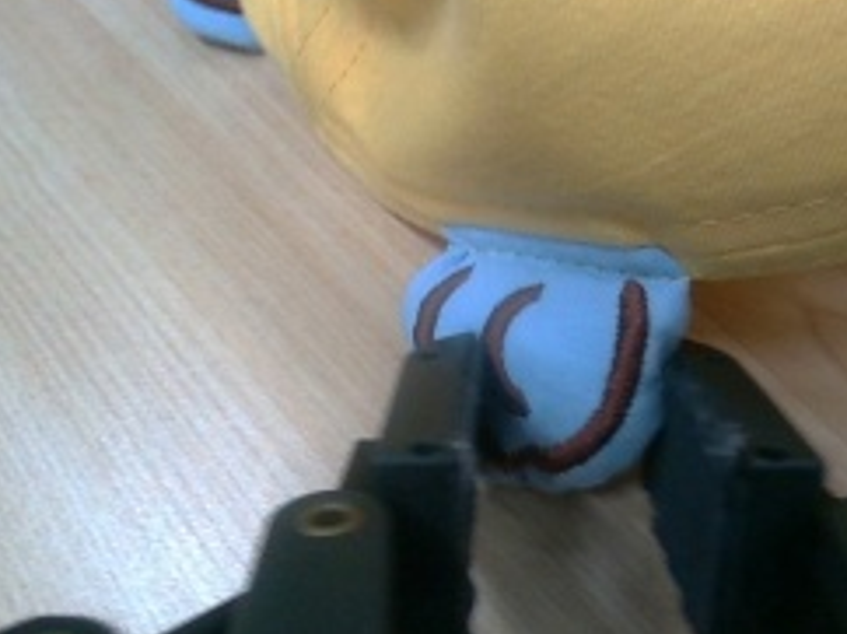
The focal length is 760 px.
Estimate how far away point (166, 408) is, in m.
0.128
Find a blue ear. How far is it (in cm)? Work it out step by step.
Pixel: (575, 306)
Opposite edges: (526, 483), (554, 239)
Apparent span = √((554 - 526)² + (483 - 239)²) = 246 px
Actual span ≈ 3.2 cm
Depth = focal length · actual span / apparent span = 760 · 3.2 / 246 = 9.9 cm
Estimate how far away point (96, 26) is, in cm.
18.0
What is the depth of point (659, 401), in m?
0.091
